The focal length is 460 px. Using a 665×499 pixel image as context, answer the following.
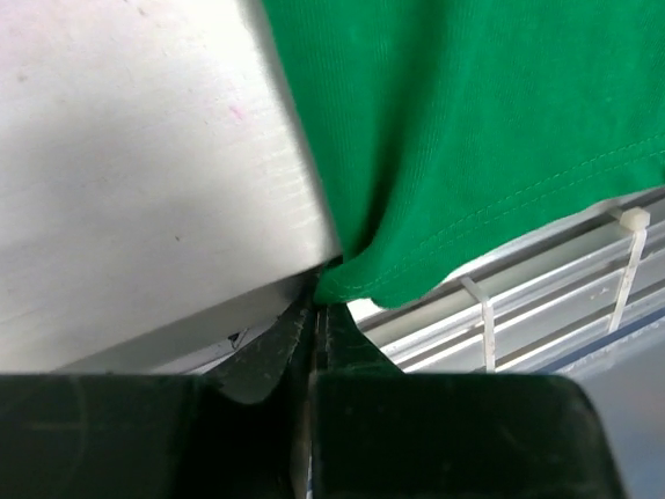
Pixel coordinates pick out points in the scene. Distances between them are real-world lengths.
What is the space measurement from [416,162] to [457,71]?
0.021m

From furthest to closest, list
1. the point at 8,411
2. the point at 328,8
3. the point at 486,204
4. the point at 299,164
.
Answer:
the point at 486,204
the point at 299,164
the point at 328,8
the point at 8,411

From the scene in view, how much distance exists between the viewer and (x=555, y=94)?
11.2 cm

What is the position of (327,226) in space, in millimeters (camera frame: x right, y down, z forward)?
(-1, -6, 114)

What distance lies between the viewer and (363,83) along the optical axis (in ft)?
0.302

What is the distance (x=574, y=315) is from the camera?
0.628 feet

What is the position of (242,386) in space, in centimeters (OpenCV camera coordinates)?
(-1.5, 2.2, 7.4)

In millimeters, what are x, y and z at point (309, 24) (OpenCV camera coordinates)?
(-4, -40, 81)

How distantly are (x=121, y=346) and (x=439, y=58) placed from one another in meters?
0.105

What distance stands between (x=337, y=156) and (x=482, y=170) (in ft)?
0.138

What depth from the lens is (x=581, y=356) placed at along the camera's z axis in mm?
215

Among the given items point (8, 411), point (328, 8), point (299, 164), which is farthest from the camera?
point (299, 164)

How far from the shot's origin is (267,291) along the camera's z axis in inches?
5.18

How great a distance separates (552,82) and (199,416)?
0.364 ft

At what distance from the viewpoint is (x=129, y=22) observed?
75 millimetres

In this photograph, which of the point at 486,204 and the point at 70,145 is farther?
the point at 486,204

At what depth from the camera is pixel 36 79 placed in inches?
2.95

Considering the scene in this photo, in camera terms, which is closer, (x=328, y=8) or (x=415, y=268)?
(x=328, y=8)

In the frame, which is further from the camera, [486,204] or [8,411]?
[486,204]

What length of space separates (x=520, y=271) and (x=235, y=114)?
0.407 ft

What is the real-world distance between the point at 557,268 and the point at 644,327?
91mm

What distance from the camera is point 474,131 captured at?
4.34 inches

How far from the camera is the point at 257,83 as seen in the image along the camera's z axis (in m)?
0.088
